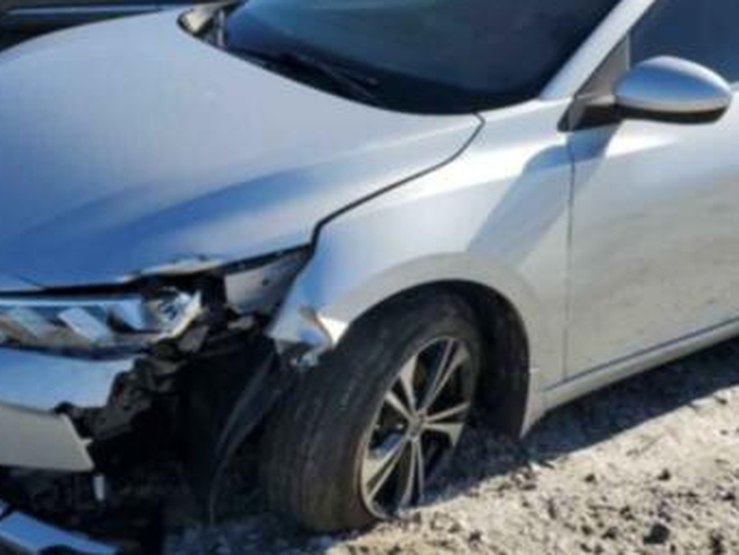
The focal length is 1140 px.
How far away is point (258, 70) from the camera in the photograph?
11.1ft

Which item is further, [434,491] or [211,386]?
[434,491]

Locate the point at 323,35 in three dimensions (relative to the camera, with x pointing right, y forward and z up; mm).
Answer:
(-141, 3575, 757)

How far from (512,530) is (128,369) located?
123 cm

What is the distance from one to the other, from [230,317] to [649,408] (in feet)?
5.84

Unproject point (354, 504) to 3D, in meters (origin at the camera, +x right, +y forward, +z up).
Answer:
(-0.04, 2.98, -0.59)

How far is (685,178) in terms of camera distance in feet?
10.9

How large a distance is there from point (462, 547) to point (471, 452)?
1.58ft

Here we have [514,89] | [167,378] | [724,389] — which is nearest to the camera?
[167,378]

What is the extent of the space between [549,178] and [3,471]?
1.54 metres

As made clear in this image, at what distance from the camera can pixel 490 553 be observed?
3060mm

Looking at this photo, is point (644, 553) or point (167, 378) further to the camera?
point (644, 553)

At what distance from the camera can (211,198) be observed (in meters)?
2.66

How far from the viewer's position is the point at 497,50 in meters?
3.27

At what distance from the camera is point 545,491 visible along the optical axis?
3.36 meters

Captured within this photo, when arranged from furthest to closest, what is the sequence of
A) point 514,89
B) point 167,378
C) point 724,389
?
point 724,389, point 514,89, point 167,378

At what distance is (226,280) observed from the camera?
2.62m

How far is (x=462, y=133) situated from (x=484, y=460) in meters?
1.08

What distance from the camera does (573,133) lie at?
3087mm

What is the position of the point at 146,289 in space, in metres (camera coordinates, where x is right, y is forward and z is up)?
(-0.49, 2.56, -0.03)

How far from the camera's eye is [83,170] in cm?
280

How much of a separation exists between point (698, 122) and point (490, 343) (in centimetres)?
84

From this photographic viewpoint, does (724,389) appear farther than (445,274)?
Yes
